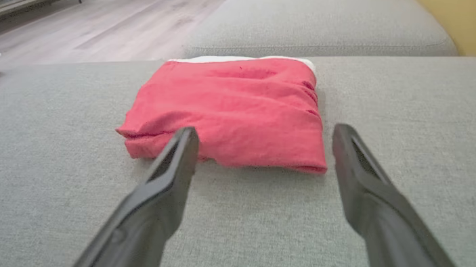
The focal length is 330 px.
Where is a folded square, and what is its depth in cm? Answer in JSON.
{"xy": [263, 136], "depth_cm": 23.4}
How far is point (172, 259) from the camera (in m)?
0.203
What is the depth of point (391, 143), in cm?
27.7
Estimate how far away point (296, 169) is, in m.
0.238
